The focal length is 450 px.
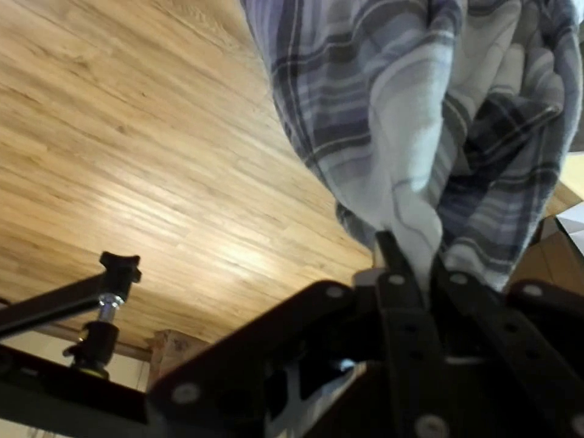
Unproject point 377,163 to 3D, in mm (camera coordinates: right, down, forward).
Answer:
(33, -21, 168)

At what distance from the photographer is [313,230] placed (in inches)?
79.25

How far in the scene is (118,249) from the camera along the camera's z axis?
2173 mm

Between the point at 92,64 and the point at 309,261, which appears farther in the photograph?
the point at 309,261

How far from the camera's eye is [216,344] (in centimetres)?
10.1

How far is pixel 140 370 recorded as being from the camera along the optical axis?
2836mm

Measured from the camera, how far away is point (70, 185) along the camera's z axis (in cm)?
186.9

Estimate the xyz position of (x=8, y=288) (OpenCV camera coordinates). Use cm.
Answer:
(-147.7, 36.5, 245.1)

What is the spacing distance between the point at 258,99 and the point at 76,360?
127.3 centimetres

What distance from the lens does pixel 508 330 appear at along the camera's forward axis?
0.095 meters

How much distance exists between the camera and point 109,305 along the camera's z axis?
396 mm

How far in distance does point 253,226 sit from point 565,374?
1945 mm

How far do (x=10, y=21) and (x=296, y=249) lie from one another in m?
1.336

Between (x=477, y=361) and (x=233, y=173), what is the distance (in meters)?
1.715

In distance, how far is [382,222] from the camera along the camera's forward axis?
16.1 cm

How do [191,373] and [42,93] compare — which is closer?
[191,373]

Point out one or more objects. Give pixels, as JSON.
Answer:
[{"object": "shirt", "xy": [346, 121]}]
